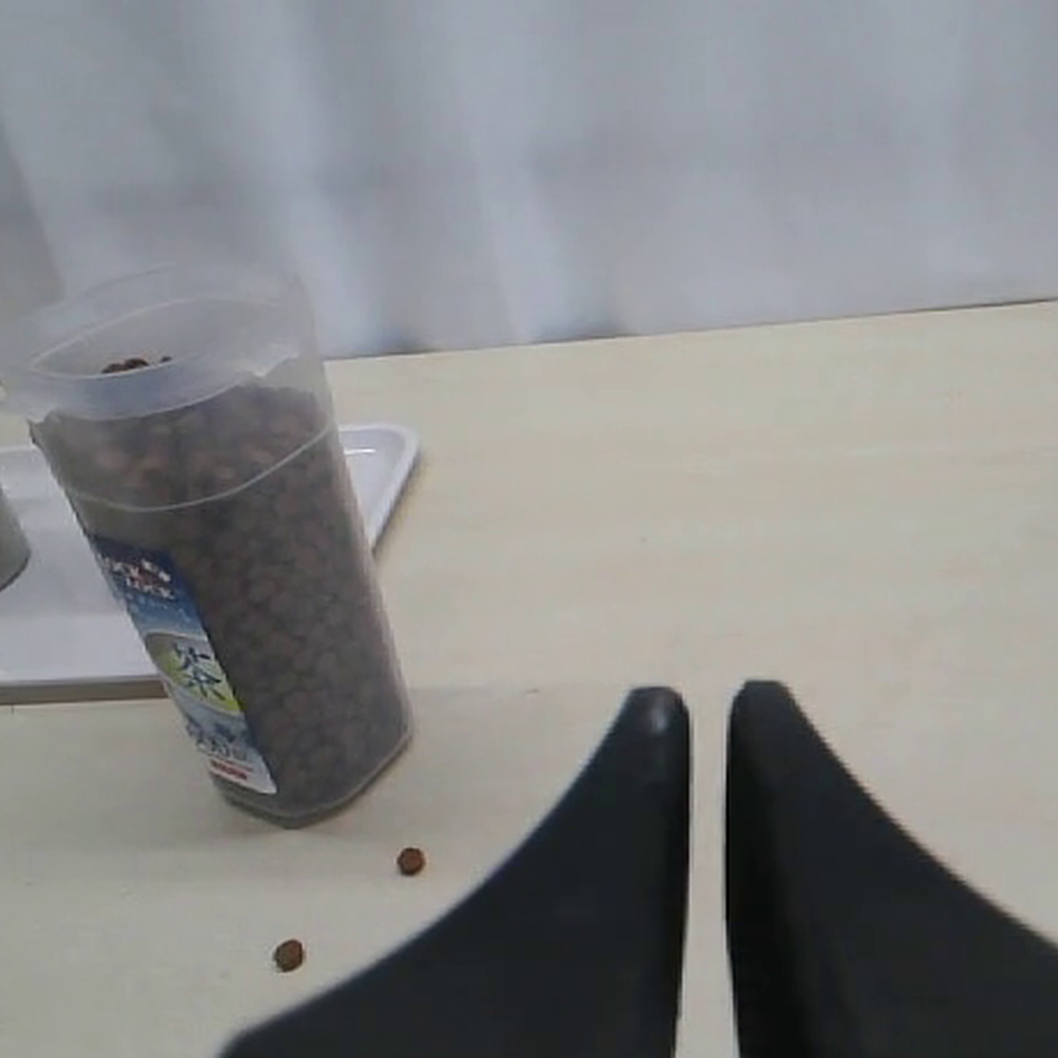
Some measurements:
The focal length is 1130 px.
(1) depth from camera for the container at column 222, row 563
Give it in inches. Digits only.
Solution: 12.7
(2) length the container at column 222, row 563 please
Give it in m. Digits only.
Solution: 0.180
